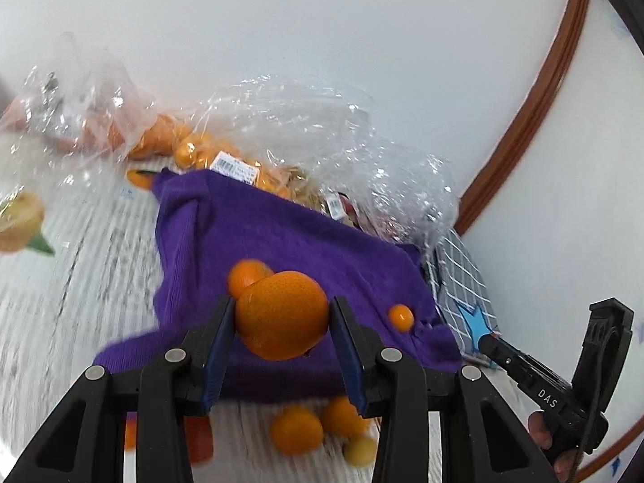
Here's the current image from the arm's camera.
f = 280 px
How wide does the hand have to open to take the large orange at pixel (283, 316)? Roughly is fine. It's about 4 cm across.
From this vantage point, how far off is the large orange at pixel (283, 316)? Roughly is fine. I'd say 10 cm.
